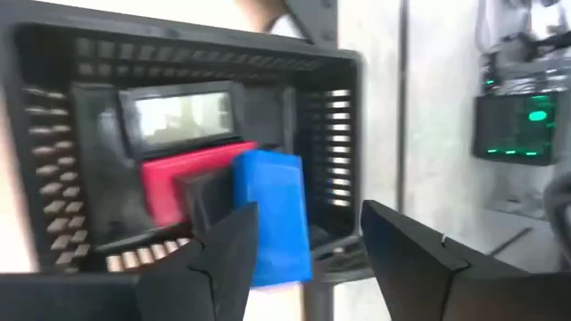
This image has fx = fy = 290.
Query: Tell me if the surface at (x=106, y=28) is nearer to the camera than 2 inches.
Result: No.
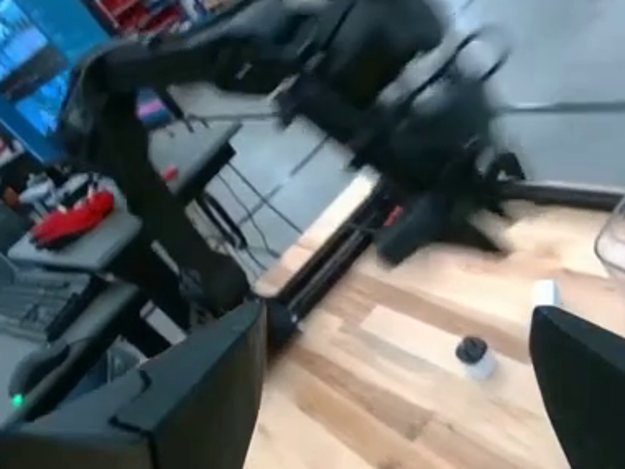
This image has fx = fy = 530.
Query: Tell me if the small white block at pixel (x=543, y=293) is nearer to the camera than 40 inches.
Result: Yes.
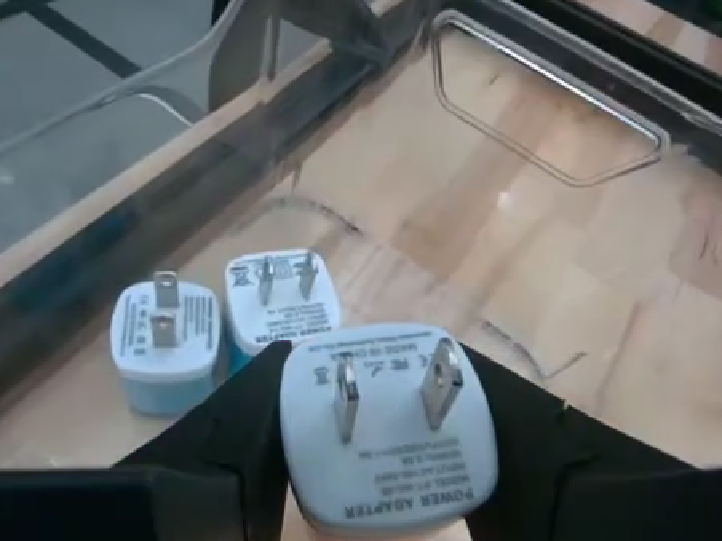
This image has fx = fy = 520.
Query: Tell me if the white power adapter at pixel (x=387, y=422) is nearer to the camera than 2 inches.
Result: No.
